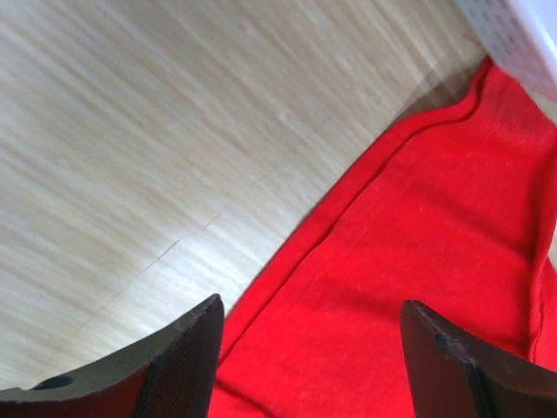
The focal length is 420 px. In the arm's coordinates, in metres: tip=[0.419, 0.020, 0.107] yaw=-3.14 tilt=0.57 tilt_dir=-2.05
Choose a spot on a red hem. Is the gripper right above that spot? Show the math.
Red hem: pixel (359, 174)
Where the gripper would land: (268, 230)
Gap right in the image ≈ 0.052 m
Gap up in the image ≈ 0.029 m
Image right, in the arm's axes = (cos(yaw), sin(yaw)) = (cos(-3.14), sin(-3.14)) = (-1.000, -0.002)
Image up, in the arm's axes = (-sin(yaw), cos(yaw)) = (0.002, -1.000)
Move = gap right · image right + gap up · image up = 0.052 · (-1.000, -0.002) + 0.029 · (0.002, -1.000) = (-0.052, -0.029) m
Goal = tip + move = (0.419, 0.020) + (-0.052, -0.029) = (0.367, -0.009) m
Distance to move = √((-0.052)² + (-0.029)²) = 0.060 m
Lined up (within 0.02 m)? 0.060 ≥ 0.02, so no
